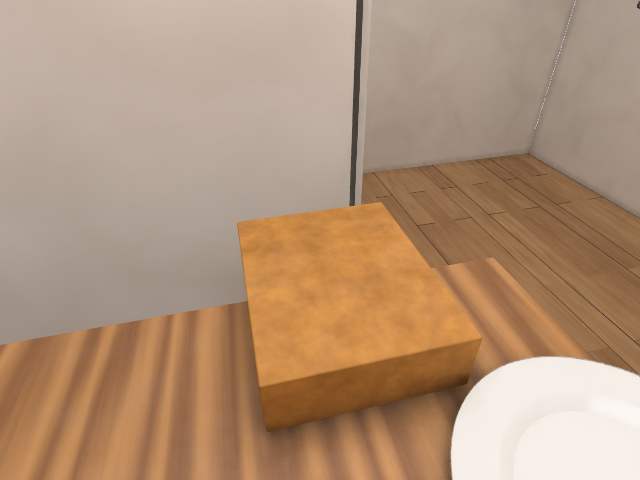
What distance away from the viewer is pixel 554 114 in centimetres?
306.8

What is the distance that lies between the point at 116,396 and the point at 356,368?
240 millimetres

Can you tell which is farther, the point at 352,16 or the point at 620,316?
the point at 620,316

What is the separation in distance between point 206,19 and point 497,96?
9.923 feet

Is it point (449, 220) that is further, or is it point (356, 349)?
point (449, 220)

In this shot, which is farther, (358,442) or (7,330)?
(7,330)

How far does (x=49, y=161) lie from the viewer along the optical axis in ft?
1.96

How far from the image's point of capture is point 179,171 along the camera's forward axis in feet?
2.15

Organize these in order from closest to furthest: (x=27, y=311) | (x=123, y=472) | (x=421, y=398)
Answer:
(x=123, y=472) < (x=421, y=398) < (x=27, y=311)

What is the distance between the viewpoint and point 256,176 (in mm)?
694

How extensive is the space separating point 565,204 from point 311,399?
2.93 meters

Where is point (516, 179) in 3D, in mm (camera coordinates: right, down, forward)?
(1513, -466, 3002)

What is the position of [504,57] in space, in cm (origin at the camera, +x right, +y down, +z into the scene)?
(135.2, -133.7, 285.6)

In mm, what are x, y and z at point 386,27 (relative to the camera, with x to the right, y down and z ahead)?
(434, -1387, 2544)

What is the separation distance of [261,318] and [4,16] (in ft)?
1.67

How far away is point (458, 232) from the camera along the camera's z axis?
2.43 m

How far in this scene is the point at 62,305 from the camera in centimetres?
74.8

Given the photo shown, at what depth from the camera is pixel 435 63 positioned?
2.76 meters

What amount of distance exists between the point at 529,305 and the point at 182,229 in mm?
572

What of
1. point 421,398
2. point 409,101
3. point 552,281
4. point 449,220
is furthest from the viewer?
point 409,101

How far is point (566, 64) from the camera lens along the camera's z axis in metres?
2.90

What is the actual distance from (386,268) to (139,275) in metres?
0.53

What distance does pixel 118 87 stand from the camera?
0.56 m
